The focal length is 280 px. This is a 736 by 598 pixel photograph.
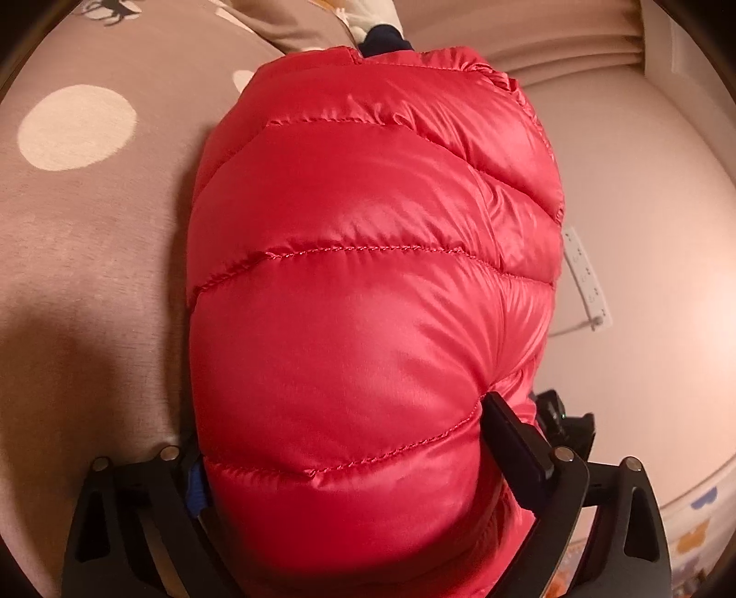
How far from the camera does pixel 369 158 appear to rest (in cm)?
6.5

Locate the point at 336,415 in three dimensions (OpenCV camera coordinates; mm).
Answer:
(-7, 22, 60)

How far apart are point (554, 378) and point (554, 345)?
11.8 cm

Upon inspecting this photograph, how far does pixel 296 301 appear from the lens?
0.199ft

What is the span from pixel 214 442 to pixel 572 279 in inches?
44.53

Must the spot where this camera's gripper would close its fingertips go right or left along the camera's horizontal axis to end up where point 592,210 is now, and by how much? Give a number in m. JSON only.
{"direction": "right", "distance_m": 0.894}

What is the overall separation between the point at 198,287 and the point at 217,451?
0.049 meters

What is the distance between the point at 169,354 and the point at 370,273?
0.267 feet

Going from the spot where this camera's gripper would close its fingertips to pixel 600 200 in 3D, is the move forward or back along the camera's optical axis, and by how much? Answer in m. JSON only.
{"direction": "forward", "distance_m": 0.661}

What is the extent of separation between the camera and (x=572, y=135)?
86.0cm

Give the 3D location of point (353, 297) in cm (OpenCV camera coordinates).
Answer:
(-0.3, -0.4, 6.1)

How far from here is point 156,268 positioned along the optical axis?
8.7 cm

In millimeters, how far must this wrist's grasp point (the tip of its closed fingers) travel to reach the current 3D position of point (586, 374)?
1030

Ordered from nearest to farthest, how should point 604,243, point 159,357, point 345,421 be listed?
point 345,421
point 159,357
point 604,243

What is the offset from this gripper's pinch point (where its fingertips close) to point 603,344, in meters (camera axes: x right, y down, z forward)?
(0.845, 0.066, 0.623)

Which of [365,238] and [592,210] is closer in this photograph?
[365,238]

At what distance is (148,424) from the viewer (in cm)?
7.1

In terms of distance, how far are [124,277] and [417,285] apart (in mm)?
98

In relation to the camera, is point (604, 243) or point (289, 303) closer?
point (289, 303)

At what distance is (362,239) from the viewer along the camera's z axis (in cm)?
6.3

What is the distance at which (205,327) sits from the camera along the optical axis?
0.071 m

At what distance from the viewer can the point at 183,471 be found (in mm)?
62

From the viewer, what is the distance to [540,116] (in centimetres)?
94.8

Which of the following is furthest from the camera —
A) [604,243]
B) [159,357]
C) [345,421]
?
[604,243]

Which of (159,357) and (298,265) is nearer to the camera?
(298,265)

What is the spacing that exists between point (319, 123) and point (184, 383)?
10.1 centimetres

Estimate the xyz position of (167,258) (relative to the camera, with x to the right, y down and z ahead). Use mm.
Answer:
(-81, -23, 93)
